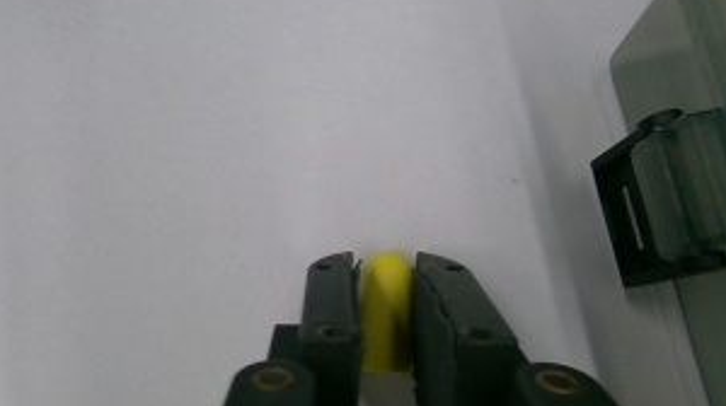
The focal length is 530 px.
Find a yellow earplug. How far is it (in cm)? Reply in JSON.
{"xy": [385, 269], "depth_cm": 9.1}
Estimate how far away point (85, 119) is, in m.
0.130
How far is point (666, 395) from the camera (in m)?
0.105
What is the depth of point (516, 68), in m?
0.120
